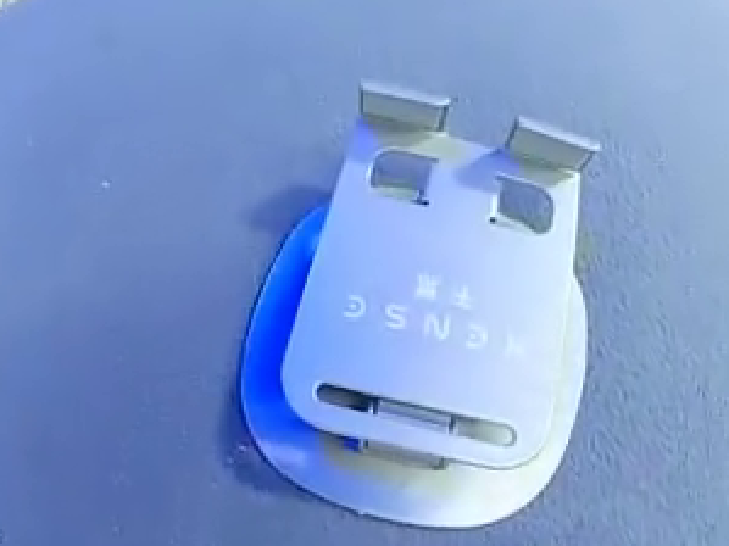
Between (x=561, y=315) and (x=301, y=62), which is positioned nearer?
(x=561, y=315)

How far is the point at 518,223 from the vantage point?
119 mm

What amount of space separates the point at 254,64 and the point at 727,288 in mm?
167

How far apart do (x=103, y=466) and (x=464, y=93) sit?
15.0 cm

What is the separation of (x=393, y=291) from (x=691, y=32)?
196 millimetres

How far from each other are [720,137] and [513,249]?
0.119m

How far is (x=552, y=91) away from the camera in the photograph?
6.25 inches

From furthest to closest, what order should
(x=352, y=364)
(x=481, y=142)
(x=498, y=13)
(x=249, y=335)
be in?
(x=498, y=13) > (x=481, y=142) > (x=249, y=335) > (x=352, y=364)

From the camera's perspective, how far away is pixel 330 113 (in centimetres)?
15.2

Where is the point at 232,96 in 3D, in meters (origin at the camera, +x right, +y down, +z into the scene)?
(-0.041, -0.058, 0.156)

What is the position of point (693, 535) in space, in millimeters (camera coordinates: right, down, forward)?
(91, 66, 105)

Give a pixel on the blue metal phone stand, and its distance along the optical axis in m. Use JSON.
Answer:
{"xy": [440, 315], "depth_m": 0.108}

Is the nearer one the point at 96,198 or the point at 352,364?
the point at 352,364

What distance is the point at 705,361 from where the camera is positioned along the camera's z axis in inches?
4.88

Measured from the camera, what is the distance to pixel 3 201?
0.144 metres

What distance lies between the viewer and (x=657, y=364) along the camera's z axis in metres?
0.124

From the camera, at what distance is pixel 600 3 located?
0.597 ft

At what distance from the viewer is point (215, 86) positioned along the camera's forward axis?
0.158 m
